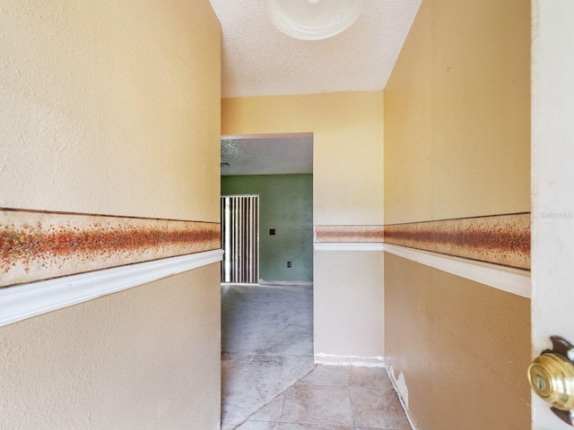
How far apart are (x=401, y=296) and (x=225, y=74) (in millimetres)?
2100

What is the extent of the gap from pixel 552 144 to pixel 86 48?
3.09 feet

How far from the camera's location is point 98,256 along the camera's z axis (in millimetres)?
665

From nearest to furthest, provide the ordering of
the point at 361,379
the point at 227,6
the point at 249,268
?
the point at 227,6 → the point at 361,379 → the point at 249,268

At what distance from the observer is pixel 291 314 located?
12.0 feet

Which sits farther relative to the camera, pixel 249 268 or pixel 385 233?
pixel 249 268

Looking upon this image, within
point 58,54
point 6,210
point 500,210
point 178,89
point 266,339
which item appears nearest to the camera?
point 6,210

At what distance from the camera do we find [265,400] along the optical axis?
1779mm

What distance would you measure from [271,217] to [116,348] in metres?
4.96

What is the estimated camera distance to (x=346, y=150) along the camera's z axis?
2.30m

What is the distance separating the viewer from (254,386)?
194 centimetres

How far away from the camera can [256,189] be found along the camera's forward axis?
18.7ft

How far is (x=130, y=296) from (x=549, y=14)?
3.52 ft

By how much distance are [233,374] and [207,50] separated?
89.8 inches

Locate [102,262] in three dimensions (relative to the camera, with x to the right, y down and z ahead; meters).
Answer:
(-0.48, 0.12, 0.68)

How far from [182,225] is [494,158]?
3.71 feet

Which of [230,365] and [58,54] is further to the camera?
[230,365]

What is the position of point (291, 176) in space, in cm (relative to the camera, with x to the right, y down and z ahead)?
(11, -82, 561)

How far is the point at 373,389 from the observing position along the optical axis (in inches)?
75.3

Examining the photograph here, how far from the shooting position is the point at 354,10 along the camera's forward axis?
1.02 meters

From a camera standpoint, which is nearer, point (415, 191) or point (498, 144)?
point (498, 144)

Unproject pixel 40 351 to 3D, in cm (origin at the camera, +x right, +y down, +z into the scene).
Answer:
(-49, 27, 52)

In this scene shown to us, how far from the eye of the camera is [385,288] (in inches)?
87.2
